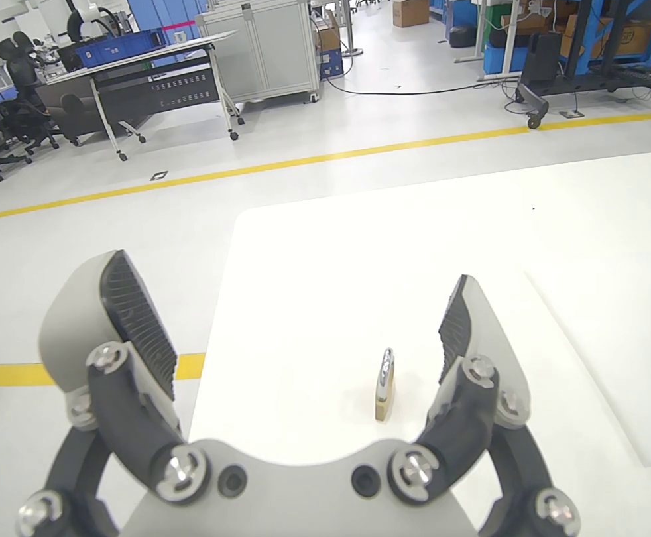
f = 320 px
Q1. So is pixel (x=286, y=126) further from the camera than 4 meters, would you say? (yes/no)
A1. No

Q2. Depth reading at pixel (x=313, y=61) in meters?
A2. 2.60 meters

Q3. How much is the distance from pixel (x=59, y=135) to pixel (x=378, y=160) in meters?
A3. 3.57 meters

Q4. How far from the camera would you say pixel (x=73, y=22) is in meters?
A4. 2.38 meters

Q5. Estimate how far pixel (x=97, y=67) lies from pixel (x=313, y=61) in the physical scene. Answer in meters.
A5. 1.64 meters

